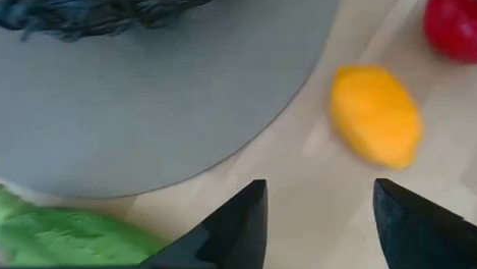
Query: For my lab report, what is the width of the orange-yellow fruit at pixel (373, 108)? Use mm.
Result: 61 millimetres
